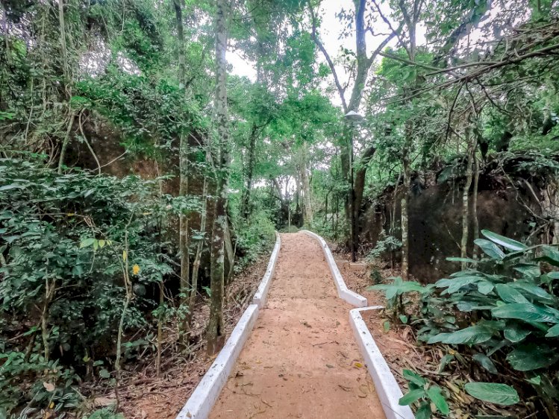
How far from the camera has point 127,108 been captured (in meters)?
3.65

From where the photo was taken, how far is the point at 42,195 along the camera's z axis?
8.41ft

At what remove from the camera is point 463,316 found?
10.1 feet

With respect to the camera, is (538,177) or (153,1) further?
(153,1)

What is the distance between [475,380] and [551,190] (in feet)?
14.7

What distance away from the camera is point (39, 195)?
2546mm

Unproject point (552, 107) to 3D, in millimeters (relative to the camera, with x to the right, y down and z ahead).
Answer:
(4682, -1748, 4162)

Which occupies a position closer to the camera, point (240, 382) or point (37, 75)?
point (240, 382)

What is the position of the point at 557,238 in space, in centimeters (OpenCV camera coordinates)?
(491, 50, 428)

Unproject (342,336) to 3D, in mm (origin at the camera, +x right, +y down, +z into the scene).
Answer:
(1068, 2137, 4093)

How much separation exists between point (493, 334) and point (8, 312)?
5733mm

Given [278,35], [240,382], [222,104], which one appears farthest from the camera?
[278,35]

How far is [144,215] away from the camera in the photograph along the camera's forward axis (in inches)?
127

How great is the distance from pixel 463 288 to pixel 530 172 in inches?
172

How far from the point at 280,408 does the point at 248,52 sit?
9.45 meters

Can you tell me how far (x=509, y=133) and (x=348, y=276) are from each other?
4.93 meters

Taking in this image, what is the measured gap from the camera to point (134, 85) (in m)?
3.72

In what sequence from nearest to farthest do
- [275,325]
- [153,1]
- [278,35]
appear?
[275,325] < [153,1] < [278,35]

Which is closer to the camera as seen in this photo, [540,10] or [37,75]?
[540,10]

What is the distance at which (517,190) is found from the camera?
187 inches

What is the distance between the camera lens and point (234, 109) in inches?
357

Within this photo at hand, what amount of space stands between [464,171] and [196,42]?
27.1ft

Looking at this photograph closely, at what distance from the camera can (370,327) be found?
13.7 ft
